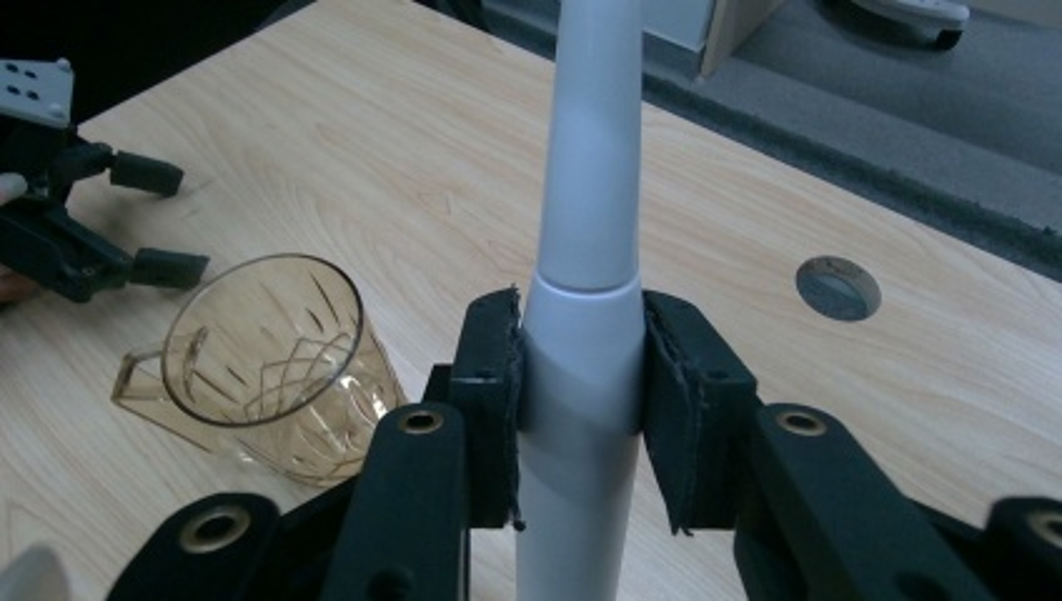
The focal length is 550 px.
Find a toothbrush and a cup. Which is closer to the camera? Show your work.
Toothbrush: pixel (589, 264), depth ≈ 8.1 cm
Cup: pixel (269, 364), depth ≈ 26.8 cm
Depths: 8.1 < 26.8
Answer: toothbrush
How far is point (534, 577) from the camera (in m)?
0.115
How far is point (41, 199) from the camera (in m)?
0.293
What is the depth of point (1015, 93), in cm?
127.8
